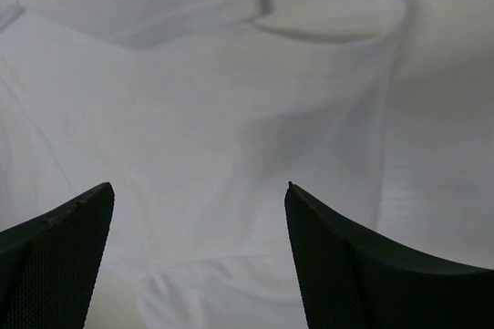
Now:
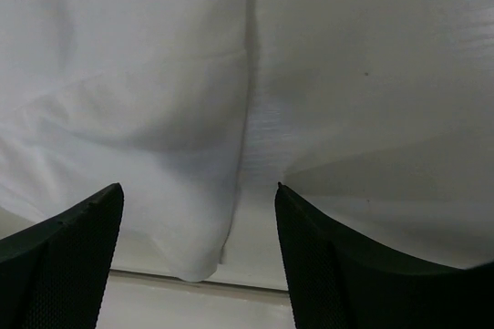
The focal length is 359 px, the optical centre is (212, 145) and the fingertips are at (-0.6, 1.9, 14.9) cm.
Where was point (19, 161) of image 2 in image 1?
[178, 296]
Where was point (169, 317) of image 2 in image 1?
out of view
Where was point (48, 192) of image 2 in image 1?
[194, 322]
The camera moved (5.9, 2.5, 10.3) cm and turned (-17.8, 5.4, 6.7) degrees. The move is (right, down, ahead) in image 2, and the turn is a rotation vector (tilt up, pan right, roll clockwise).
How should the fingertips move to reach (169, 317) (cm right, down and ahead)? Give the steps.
Match in image 1: out of view, so can't triangulate
Estimated depth: about 26.3 cm
Right of the camera = (x - centre x) * depth / focal length = (169 - 212) * 26.3 / 359 = -3.2 cm
Down from the camera = (y - centre y) * depth / focal length = (317 - 145) * 26.3 / 359 = 12.6 cm
Offset = (right, down, depth) - fingertips = (-3.2, 12.6, 26.3) - (-0.6, 1.9, 14.9) = (-2.6, 10.7, 11.4) cm
Would the fingertips close on that exact spot? no
